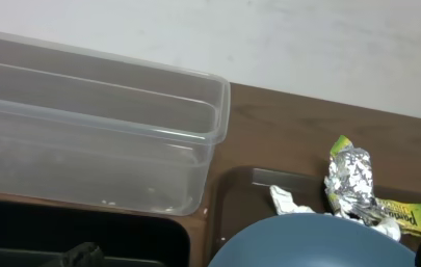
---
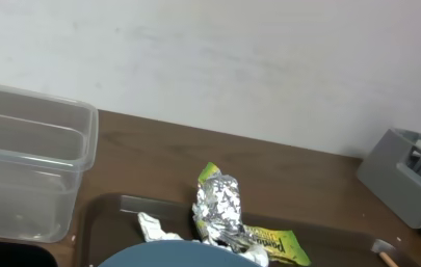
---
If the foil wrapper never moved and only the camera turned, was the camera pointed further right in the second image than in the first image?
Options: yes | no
yes
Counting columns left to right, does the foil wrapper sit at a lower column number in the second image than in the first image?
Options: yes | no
yes
